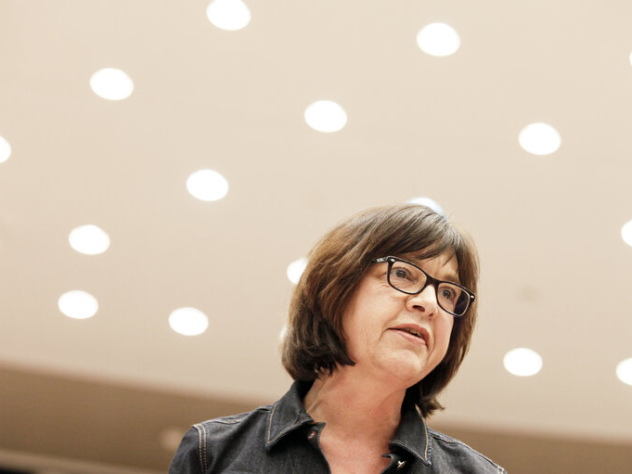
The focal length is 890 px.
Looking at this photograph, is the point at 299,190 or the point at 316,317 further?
the point at 299,190

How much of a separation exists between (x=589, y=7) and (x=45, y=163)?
2.99 metres

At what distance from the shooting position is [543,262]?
5.27 meters

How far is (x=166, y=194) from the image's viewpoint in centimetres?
516

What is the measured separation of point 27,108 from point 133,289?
144 cm

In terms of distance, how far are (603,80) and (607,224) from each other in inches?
39.4

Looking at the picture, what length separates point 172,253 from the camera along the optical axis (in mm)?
5482

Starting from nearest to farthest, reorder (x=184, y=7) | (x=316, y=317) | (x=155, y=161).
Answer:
(x=316, y=317) → (x=184, y=7) → (x=155, y=161)

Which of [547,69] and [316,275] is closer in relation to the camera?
[316,275]

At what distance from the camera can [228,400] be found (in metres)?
6.28

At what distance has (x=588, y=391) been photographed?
5842 mm

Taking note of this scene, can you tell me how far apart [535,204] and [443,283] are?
3.66m

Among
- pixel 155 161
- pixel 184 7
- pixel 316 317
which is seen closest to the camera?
pixel 316 317

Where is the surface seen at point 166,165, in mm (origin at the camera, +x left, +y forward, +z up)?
(829, 4977, 397)

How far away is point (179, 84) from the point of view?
4.58m

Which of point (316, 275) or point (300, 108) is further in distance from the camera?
point (300, 108)

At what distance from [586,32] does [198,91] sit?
1.92 meters

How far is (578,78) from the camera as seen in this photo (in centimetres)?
429

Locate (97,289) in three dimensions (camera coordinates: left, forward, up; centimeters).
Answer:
(139, 572, -34)

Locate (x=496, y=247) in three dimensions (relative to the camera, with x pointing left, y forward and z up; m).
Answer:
(-1.06, 5.23, -0.06)

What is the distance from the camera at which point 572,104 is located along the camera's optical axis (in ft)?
14.4

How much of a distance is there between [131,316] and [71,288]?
416 millimetres

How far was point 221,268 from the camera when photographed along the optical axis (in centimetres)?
555
